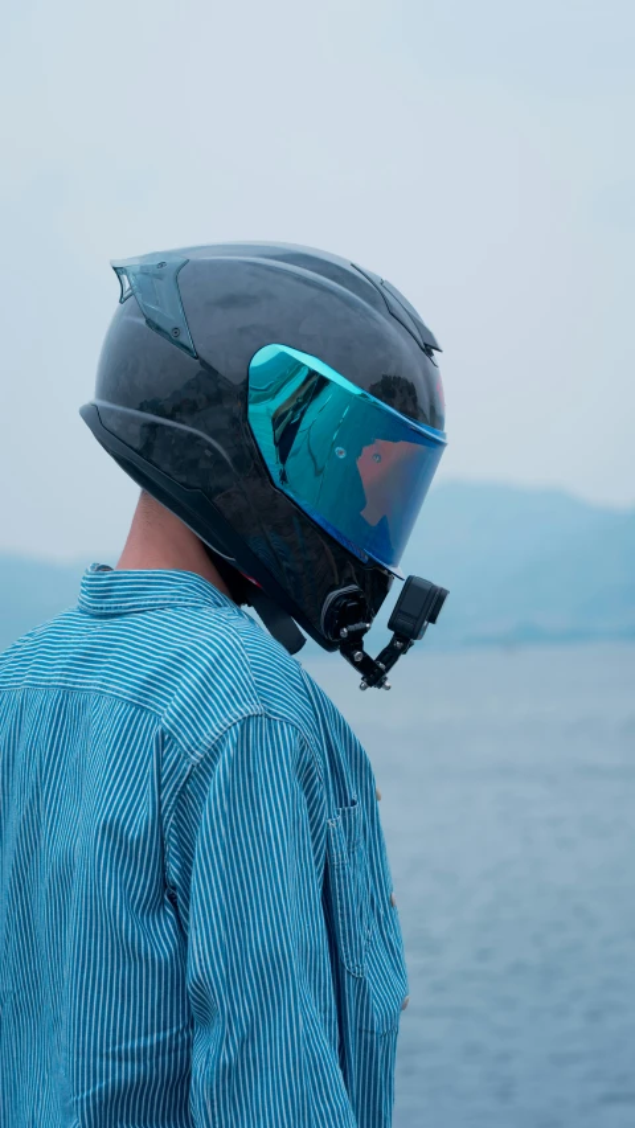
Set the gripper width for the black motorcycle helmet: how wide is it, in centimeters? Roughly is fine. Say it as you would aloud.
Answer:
Twenty-six centimetres
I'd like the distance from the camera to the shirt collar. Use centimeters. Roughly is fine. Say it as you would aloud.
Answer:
One hundred forty-two centimetres
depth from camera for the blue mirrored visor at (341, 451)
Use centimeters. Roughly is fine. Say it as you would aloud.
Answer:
One hundred fifty centimetres
